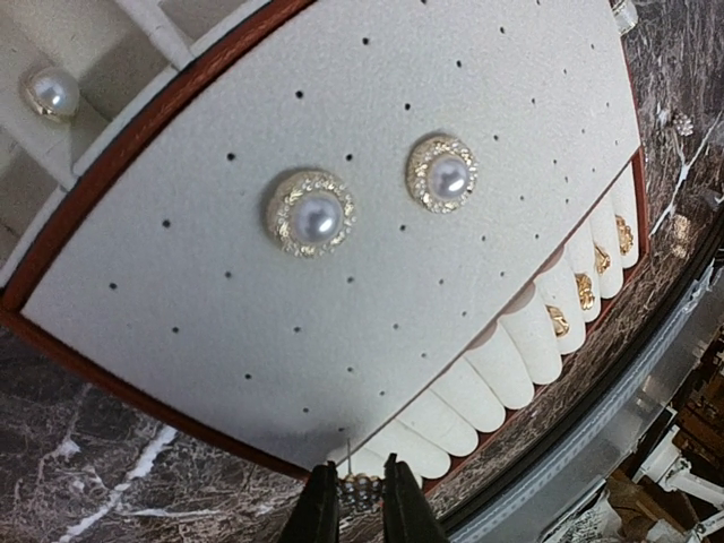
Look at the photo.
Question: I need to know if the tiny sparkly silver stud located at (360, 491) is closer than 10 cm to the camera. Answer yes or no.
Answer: Yes

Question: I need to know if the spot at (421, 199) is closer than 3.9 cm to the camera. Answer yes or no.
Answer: No

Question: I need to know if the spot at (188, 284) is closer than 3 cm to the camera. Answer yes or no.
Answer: No

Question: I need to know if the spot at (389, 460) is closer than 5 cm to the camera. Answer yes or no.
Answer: No

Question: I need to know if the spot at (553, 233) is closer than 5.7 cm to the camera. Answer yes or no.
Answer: No

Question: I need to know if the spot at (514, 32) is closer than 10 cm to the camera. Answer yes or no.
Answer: Yes

